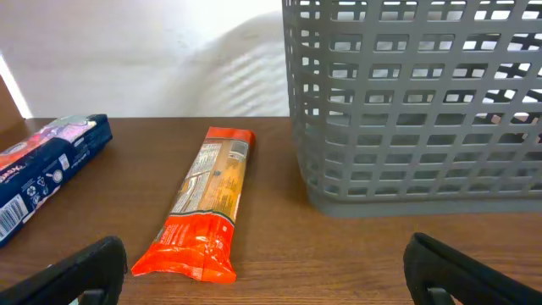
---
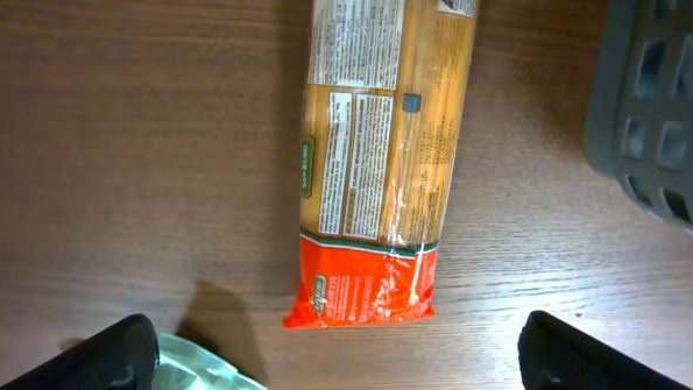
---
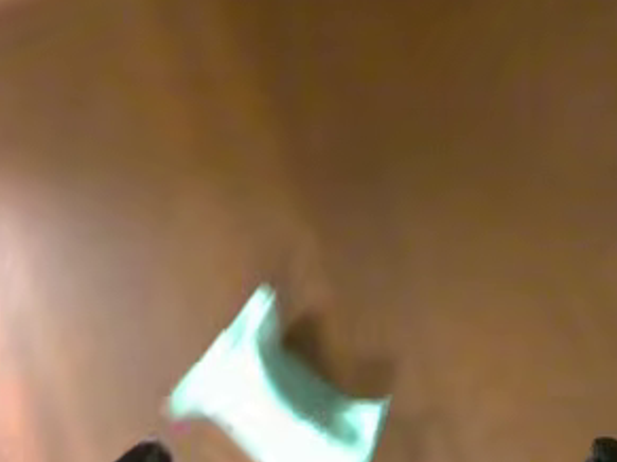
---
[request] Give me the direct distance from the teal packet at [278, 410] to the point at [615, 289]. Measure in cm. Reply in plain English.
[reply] Close to 22.5 cm.
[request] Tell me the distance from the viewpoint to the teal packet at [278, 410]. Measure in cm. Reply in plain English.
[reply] 39.1 cm.
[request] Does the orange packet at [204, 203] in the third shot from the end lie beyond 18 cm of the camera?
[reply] Yes
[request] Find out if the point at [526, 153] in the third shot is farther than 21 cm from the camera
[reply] Yes
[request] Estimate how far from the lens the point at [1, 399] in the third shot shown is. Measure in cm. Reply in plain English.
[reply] 45.0 cm from the camera.
